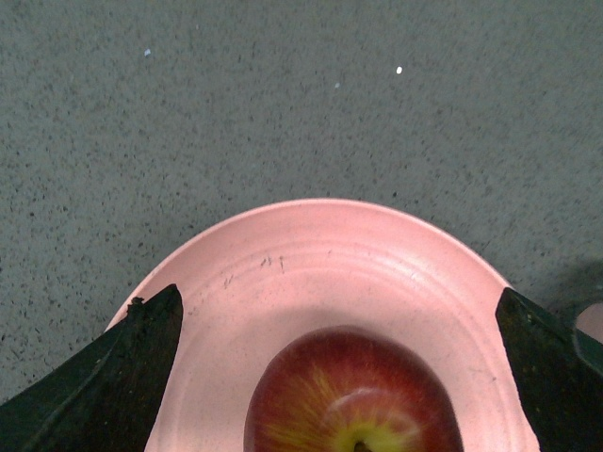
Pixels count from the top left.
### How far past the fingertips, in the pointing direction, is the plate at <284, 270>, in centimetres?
approximately 8.5 centimetres

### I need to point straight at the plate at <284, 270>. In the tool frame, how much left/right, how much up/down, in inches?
left by 0.8 inches, down by 2.0 inches

